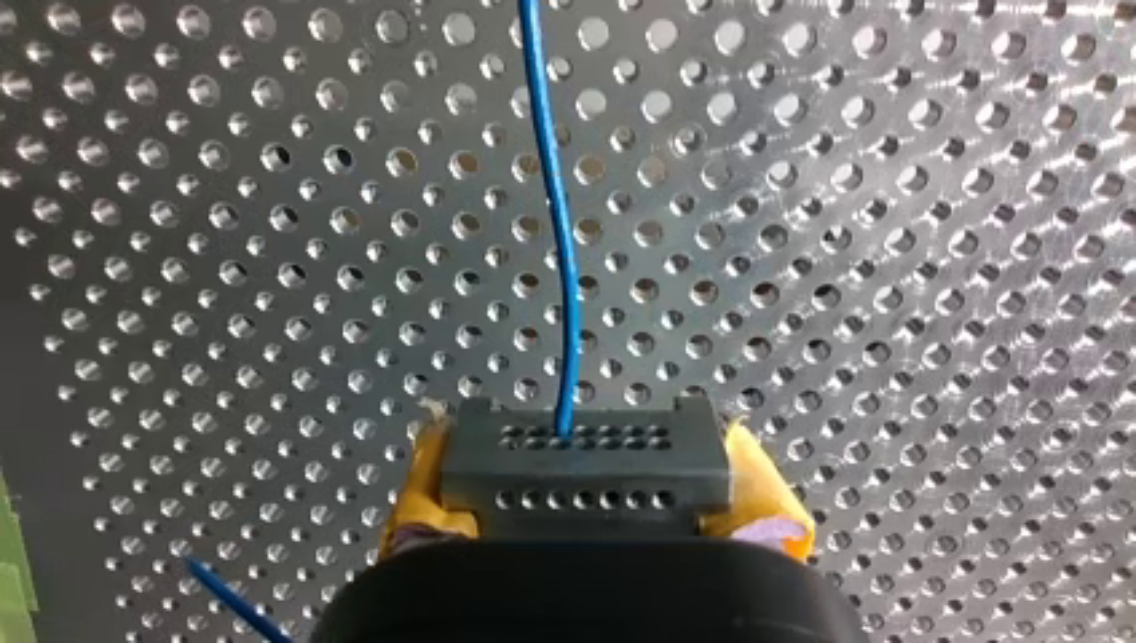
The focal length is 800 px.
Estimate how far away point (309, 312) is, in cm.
28.2
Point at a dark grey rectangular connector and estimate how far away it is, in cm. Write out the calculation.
Pixel: (625, 480)
Endpoints: (443, 470), (726, 466)
Apparent size = sqrt((726 - 443)^2 + (470 - 466)^2) = 283 px
Actual size: about 4.1 cm
Depth = focal length * actual size / apparent size = 800 * 4.1 / 283 = 11.6 cm
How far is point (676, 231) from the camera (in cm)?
26.3
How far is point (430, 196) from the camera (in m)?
0.265
